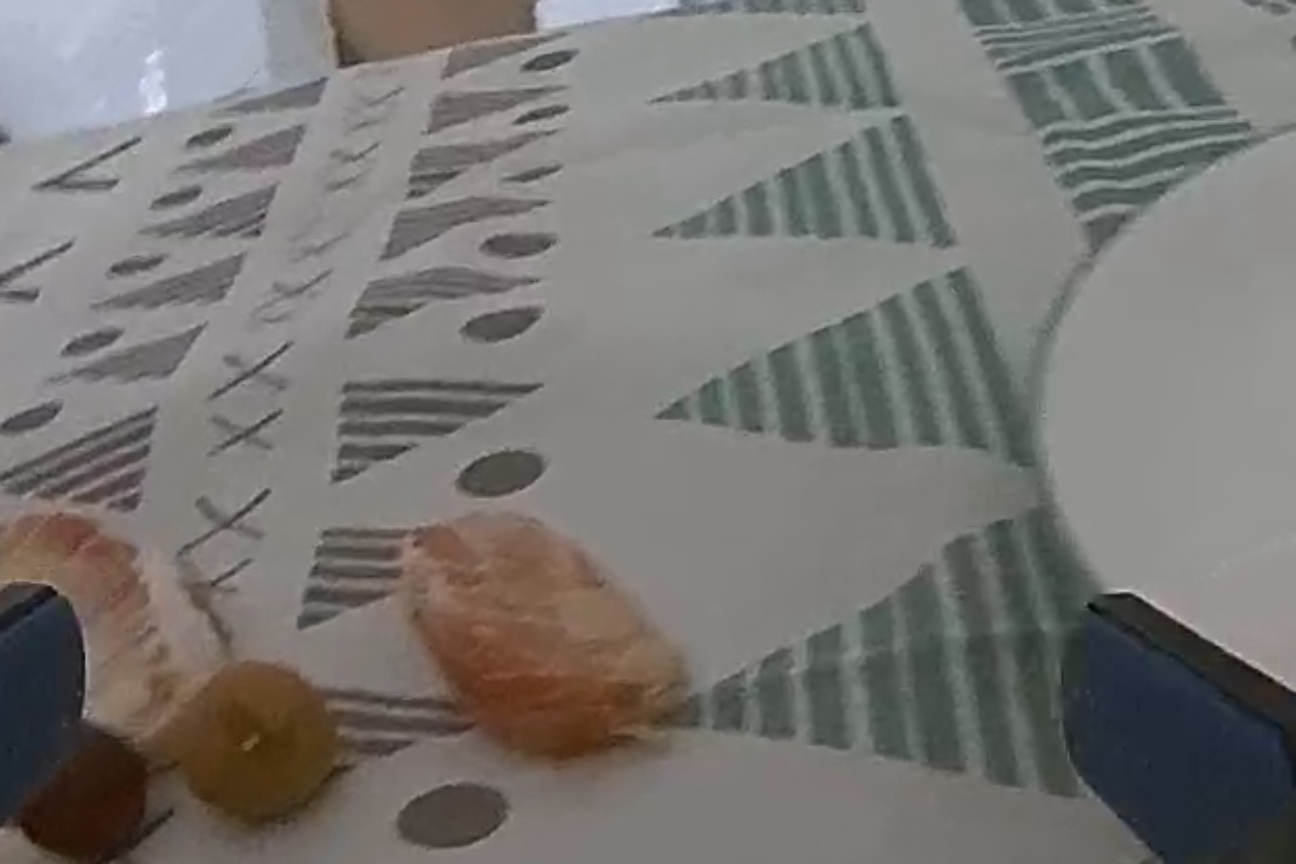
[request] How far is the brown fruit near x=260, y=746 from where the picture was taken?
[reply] Roughly 0.245 meters from the viewpoint.
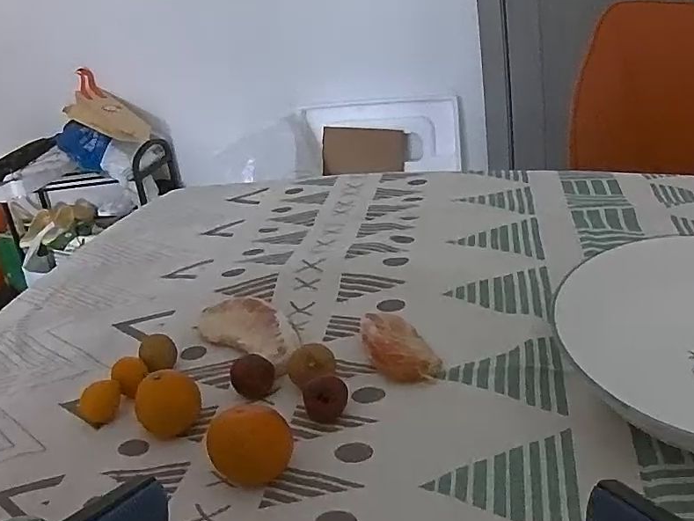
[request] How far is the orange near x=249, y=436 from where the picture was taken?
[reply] Roughly 0.303 meters from the viewpoint.
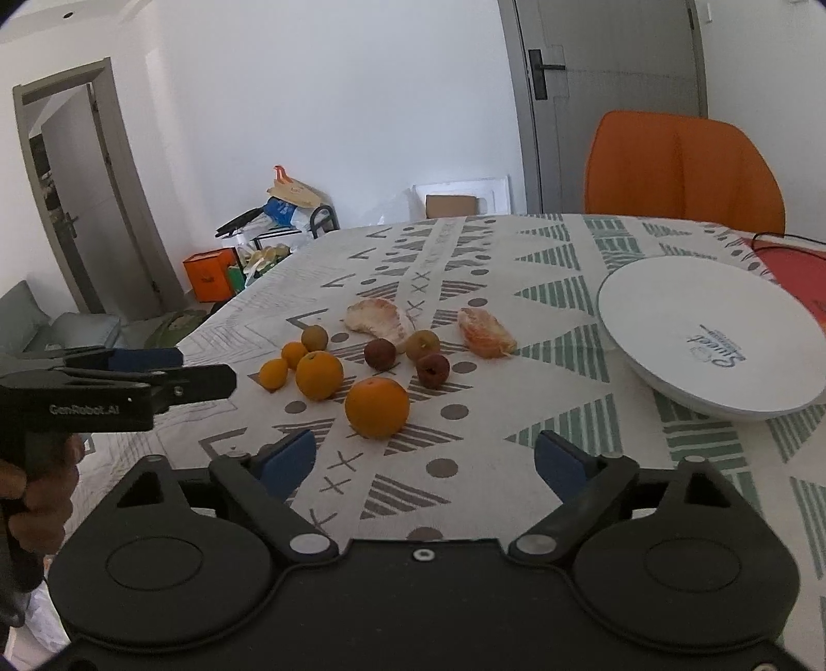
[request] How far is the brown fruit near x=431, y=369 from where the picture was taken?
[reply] Roughly 0.278 meters from the viewpoint.
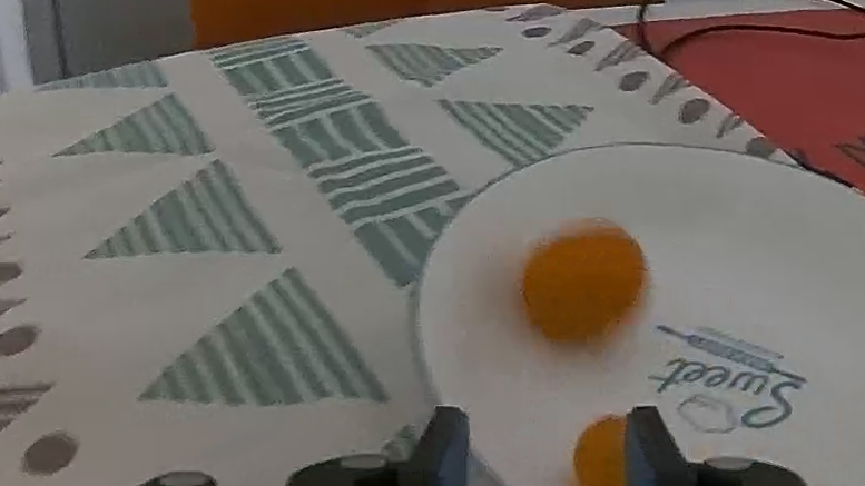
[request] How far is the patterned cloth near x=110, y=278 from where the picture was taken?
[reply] Roughly 0.280 meters from the viewpoint.
